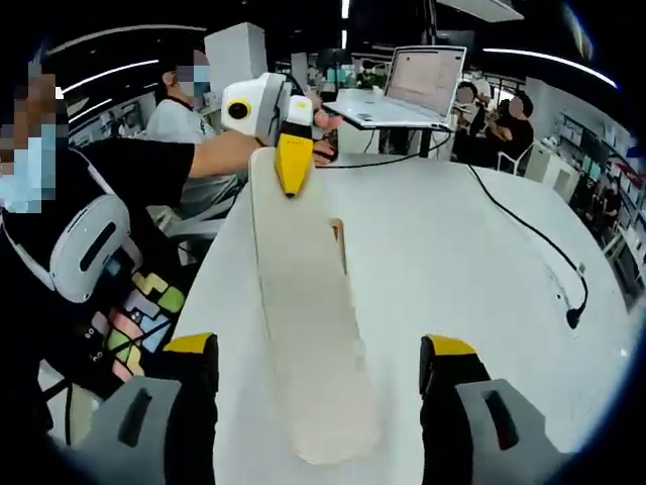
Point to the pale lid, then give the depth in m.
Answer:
[308,333], 0.114 m

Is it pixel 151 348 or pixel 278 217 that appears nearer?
pixel 278 217

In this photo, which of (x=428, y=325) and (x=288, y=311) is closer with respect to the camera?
(x=288, y=311)

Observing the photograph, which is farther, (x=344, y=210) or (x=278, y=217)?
(x=344, y=210)

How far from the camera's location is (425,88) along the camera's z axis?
0.43m

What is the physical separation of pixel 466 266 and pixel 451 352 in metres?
0.22

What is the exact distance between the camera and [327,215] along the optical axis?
0.15 m

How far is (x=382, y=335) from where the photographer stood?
0.640 ft

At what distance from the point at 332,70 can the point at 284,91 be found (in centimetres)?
427.0

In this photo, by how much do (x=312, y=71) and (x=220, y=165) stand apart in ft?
14.02

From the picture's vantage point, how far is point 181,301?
25.9 centimetres

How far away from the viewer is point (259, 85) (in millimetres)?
169

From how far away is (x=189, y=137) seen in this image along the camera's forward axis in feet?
1.67

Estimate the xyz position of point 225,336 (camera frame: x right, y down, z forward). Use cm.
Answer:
(-10.4, 10.4, 20.0)

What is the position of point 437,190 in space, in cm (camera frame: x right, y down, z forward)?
(24.8, -11.0, 39.4)

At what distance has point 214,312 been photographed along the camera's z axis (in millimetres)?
222

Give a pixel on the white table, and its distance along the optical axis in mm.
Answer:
[454,263], 253 mm

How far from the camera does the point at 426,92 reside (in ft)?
1.42

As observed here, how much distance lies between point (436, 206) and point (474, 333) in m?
0.25
